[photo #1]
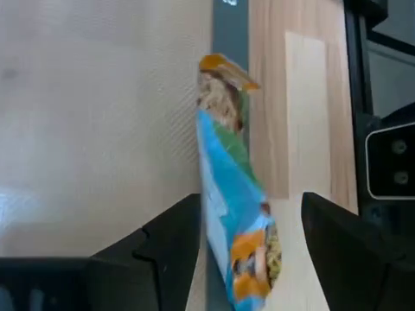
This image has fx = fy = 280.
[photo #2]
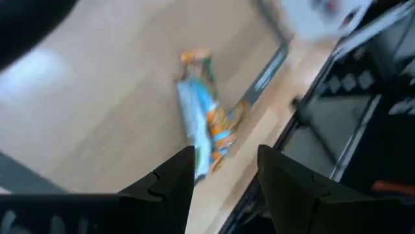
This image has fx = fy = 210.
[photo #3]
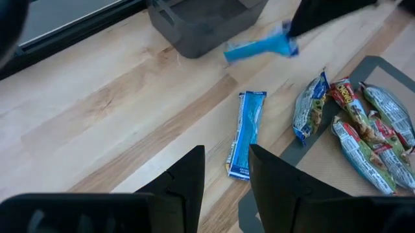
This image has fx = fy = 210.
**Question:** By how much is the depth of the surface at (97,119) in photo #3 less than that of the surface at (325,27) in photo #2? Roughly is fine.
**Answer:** 0.06m

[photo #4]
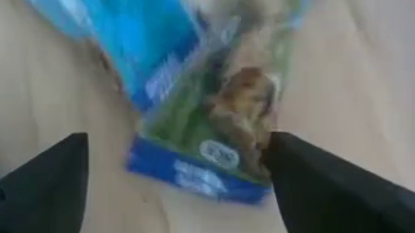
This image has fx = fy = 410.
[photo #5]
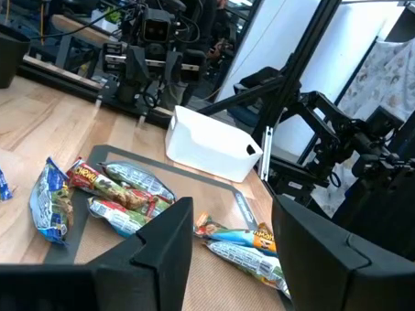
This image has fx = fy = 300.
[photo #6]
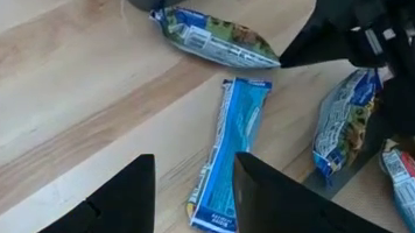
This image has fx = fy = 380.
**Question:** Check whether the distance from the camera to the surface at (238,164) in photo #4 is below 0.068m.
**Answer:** No

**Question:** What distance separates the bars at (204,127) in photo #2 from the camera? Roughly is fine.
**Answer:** 0.27m

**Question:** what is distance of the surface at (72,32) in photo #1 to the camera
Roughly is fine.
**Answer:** 0.14m

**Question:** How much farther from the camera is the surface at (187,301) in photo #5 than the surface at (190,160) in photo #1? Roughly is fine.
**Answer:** 0.16m

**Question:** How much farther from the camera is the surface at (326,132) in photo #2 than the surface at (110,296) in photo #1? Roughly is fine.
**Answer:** 1.86m

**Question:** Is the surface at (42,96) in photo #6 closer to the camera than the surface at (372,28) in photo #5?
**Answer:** Yes

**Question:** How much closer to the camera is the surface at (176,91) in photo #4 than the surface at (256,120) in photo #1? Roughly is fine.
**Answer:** 0.05m

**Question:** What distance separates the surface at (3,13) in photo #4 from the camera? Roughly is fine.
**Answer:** 0.12m

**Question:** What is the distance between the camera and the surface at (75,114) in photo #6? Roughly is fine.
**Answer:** 0.29m

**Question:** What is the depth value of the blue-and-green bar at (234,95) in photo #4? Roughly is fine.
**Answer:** 0.11m

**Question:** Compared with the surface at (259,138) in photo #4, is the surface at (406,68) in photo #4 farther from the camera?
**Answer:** Yes

